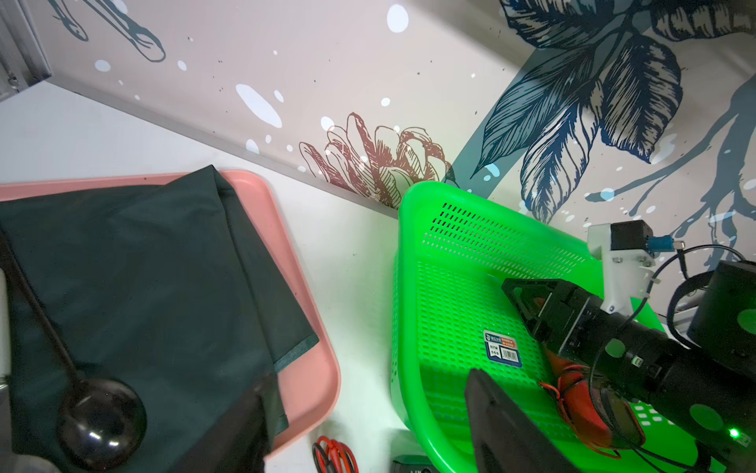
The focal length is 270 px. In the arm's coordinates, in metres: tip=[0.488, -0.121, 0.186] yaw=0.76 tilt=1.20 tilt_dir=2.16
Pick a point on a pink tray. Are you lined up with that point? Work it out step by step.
Pink tray: at (311, 378)
Where the gripper would land if lowered straight down: (291, 428)
Offset right in the picture ≈ 0.010 m
Offset up in the picture ≈ 0.034 m
Picture right, in the arm's axes = (cos(yaw), sin(yaw)) = (cos(0.76), sin(0.76)) = (0.725, 0.689)
Picture up, in the arm's axes = (-sin(yaw), cos(yaw)) = (-0.689, 0.725)
Move = offset right × picture right + offset up × picture up = 0.010 × (0.725, 0.689) + 0.034 × (-0.689, 0.725) = (-0.016, 0.032) m
New position = tip + move = (0.488, -0.121) + (-0.016, 0.032) = (0.472, -0.089) m
Length of the move = √((-0.016)² + 0.032²) = 0.036 m
Lined up (within 0.02 m)? 0.036 ≥ 0.02, so no
